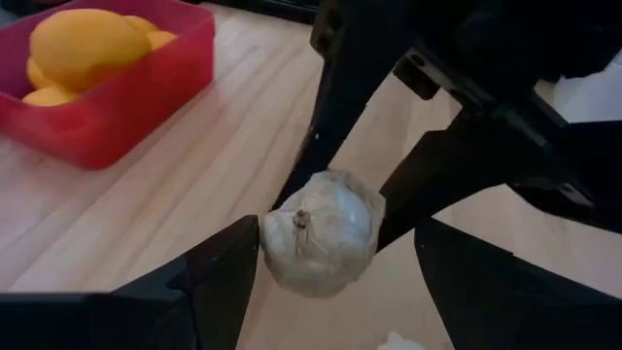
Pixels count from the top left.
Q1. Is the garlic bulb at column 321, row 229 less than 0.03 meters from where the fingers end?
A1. Yes.

